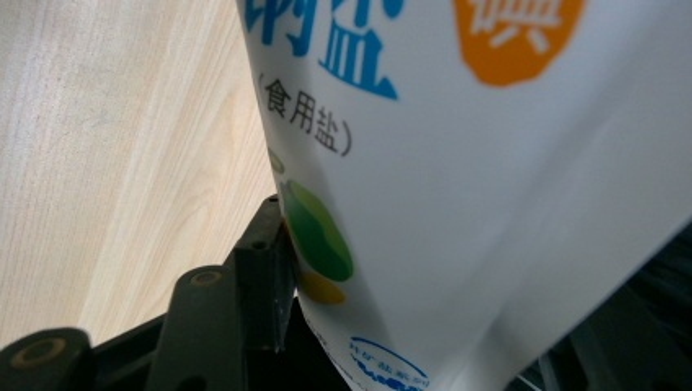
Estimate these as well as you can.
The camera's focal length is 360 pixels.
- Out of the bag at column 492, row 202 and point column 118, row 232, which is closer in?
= bag at column 492, row 202
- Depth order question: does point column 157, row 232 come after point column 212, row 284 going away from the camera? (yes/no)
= Yes
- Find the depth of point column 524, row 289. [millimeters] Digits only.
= 61
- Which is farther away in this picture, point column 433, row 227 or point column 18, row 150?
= point column 18, row 150
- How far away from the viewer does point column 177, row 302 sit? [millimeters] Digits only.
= 64
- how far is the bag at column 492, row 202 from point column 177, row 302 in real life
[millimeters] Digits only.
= 57
